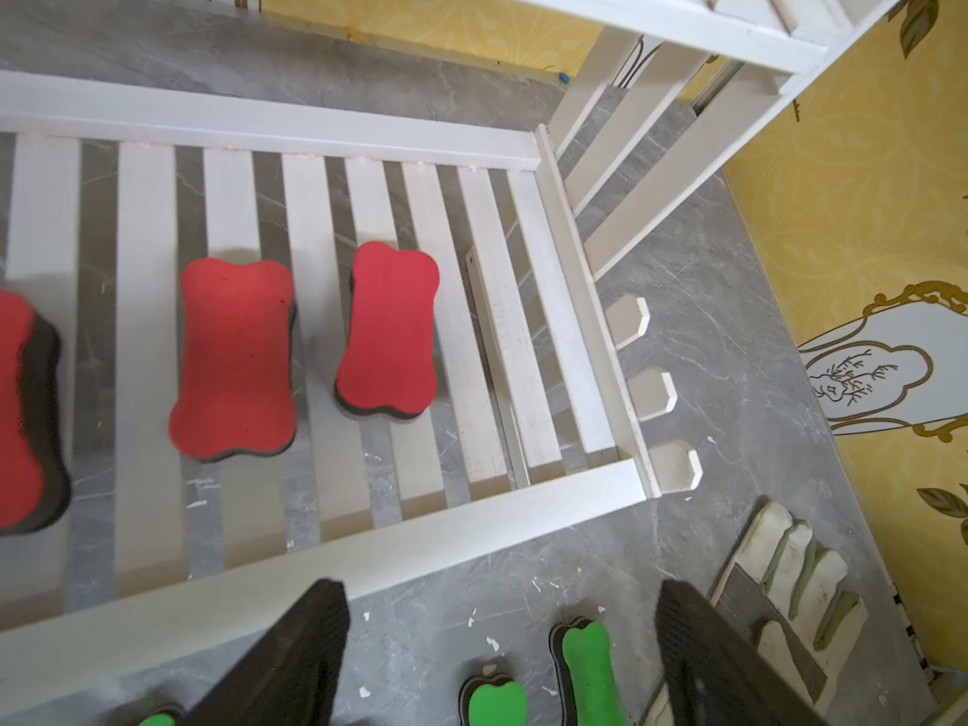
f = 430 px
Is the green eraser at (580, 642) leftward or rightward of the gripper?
right
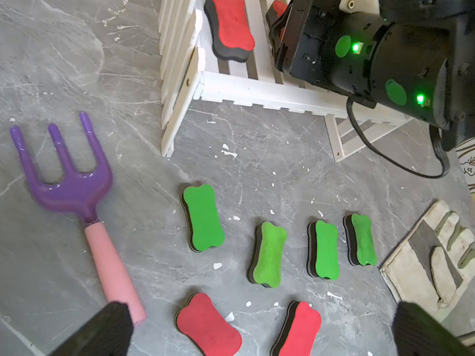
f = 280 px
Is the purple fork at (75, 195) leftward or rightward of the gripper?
left
